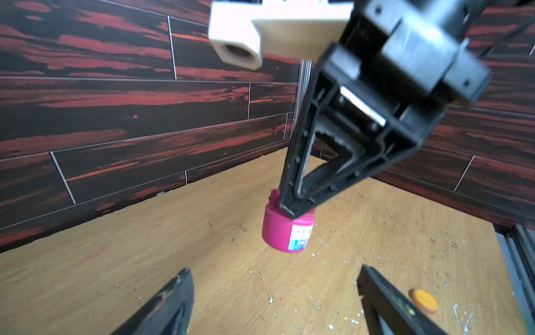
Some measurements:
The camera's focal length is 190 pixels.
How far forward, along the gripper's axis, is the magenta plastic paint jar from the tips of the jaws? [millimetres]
The gripper's remaining advance to be level with the magenta plastic paint jar is 29 millimetres.
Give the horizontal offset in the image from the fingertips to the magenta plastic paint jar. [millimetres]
In the left-right direction, the magenta plastic paint jar is displaced from the claw by 8 millimetres to the right.
